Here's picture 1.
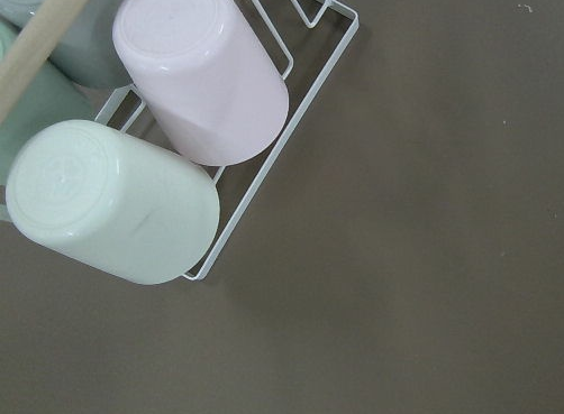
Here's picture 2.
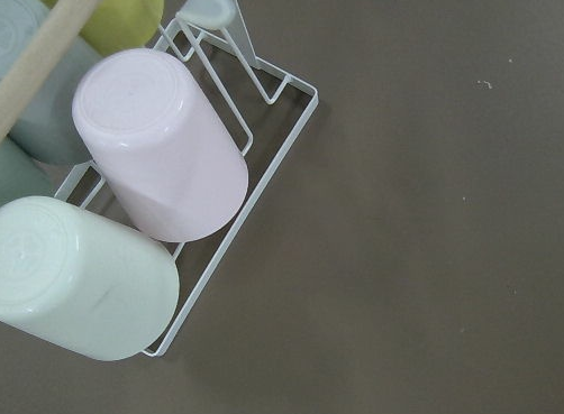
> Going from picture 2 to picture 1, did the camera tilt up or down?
Down
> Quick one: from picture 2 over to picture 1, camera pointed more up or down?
Down
